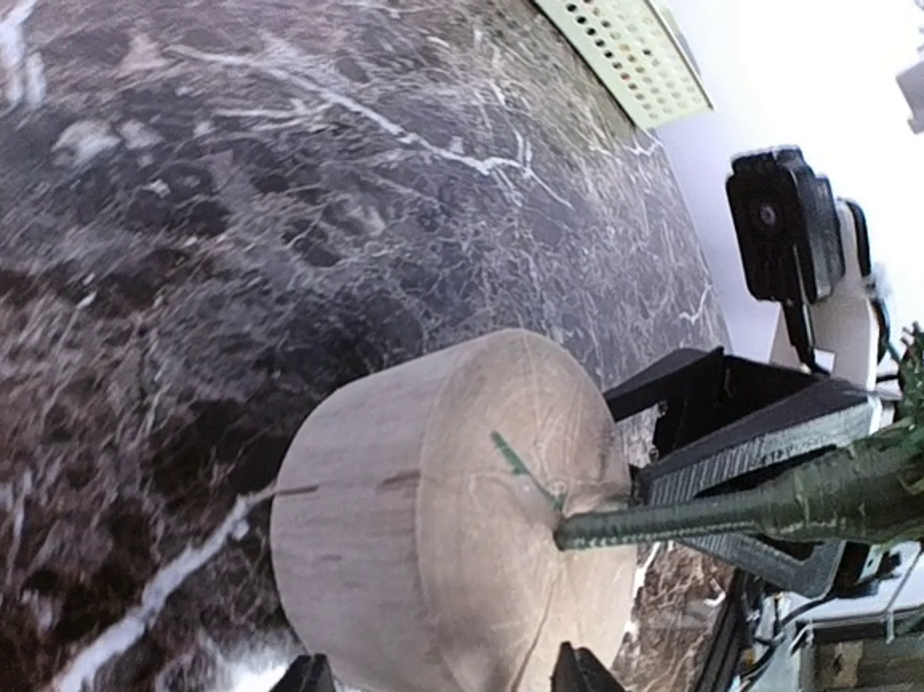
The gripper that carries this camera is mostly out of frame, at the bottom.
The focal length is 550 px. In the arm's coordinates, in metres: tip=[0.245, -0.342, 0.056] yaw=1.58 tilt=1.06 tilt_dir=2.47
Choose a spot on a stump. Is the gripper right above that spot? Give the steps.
Stump: at (429, 529)
Spot straight below the gripper: (444, 678)
Gap right in the image ≈ -0.009 m
Gap up in the image ≈ 0.028 m
Image right, in the arm's axes = (cos(yaw), sin(yaw)) = (cos(1.58), sin(1.58)) = (-0.009, 1.000)
Image up, in the arm's axes = (-sin(yaw), cos(yaw)) = (-1.000, -0.009)
Move = gap right × image right + gap up × image up = -0.009 × (-0.009, 1.000) + 0.028 × (-1.000, -0.009) = (-0.028, -0.009) m
Goal = tip + move = (0.245, -0.342) + (-0.028, -0.009) = (0.217, -0.351) m
Length of the move = √((-0.028)² + (-0.009)²) = 0.029 m
Lined up (within 0.02 m)? 0.029 ≥ 0.02, so no
